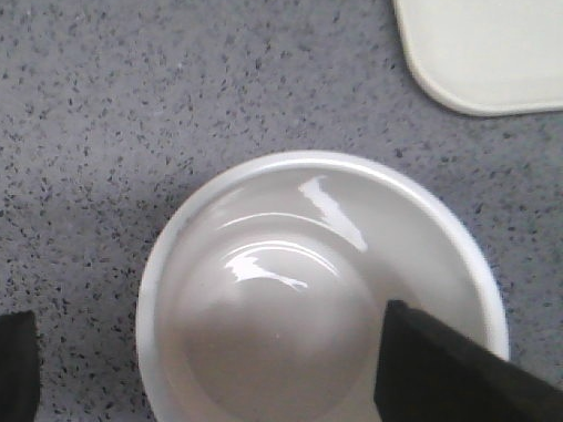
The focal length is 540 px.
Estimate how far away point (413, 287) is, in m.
0.165
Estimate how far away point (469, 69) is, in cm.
25.0
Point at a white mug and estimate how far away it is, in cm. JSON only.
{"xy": [320, 335], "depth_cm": 22.1}
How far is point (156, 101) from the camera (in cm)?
24.4
